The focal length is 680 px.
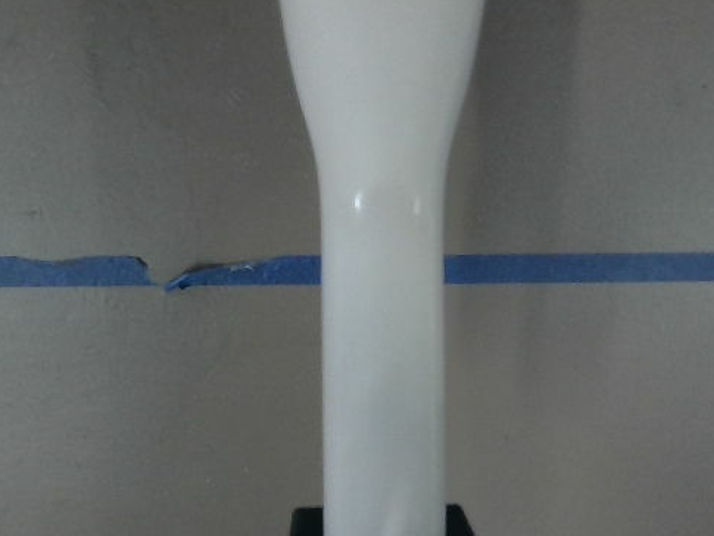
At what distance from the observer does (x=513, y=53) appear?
19.4 cm

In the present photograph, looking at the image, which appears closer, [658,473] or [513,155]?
[513,155]

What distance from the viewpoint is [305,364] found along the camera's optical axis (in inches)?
8.84

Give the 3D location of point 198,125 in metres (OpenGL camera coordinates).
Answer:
(-0.045, 0.040, -0.193)

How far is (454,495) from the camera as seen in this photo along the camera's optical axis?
9.85 inches

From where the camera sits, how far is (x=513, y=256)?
0.217m

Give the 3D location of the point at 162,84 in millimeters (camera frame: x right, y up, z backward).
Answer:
(-53, 50, -187)

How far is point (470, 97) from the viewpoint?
19.7 centimetres

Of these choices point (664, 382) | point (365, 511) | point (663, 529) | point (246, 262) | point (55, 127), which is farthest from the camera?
point (663, 529)

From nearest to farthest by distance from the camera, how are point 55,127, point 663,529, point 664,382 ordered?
point 55,127, point 664,382, point 663,529

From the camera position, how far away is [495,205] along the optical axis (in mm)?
210

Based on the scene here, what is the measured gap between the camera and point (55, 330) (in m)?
0.211

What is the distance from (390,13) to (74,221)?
4.67 inches

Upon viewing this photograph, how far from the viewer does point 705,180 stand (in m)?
0.213

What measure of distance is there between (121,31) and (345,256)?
99 millimetres

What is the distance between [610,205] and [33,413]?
197 millimetres

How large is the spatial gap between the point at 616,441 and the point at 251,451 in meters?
0.131

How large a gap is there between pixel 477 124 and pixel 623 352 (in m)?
0.095

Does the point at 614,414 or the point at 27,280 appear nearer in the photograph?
the point at 27,280

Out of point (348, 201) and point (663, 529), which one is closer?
point (348, 201)

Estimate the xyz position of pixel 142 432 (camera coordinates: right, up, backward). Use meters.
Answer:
(-0.074, -0.056, -0.228)

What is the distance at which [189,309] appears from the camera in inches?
8.39

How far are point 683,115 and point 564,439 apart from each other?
11.5 centimetres
